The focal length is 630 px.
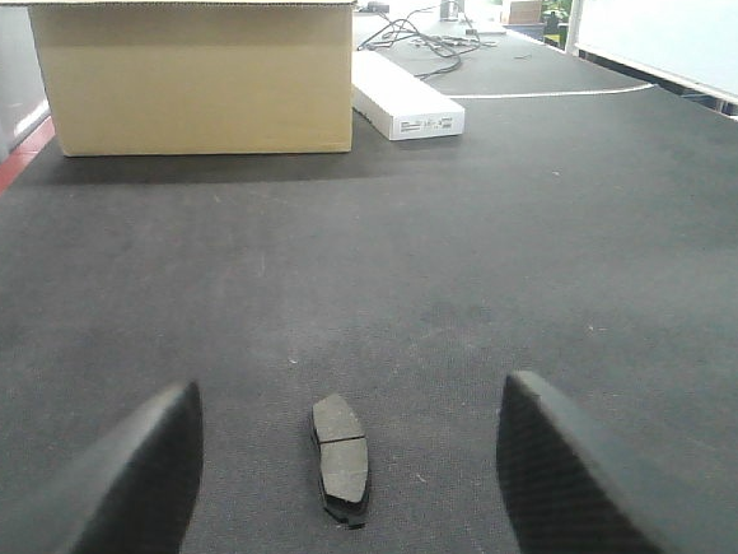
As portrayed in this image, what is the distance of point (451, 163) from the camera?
98.1cm

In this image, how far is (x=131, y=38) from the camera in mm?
881

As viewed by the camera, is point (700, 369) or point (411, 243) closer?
point (700, 369)

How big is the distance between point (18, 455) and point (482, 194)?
2.089ft

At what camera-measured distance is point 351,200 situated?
2.768 feet

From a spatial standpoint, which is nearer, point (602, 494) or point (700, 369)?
point (602, 494)

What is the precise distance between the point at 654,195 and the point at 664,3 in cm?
81.4

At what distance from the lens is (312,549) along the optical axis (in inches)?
14.91

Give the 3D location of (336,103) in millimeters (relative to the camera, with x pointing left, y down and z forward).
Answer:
(50, -270, 971)

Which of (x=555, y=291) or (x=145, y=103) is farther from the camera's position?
(x=145, y=103)

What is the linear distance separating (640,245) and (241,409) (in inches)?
19.95

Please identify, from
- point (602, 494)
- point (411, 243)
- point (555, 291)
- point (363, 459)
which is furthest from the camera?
point (411, 243)

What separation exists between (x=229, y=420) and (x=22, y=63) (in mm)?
942

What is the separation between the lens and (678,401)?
0.50 meters

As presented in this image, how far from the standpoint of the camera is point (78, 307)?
0.60 m

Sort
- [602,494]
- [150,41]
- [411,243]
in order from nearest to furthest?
1. [602,494]
2. [411,243]
3. [150,41]

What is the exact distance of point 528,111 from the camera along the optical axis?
124.7cm

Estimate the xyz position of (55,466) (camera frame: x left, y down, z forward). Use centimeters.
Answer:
(21.1, 12.8, 42.6)

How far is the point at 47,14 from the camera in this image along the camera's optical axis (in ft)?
2.80

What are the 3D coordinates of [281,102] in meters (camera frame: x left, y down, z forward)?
(0.134, -0.268, 0.956)

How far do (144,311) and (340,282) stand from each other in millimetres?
194

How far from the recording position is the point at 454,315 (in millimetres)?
601

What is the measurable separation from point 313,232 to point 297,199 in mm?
106
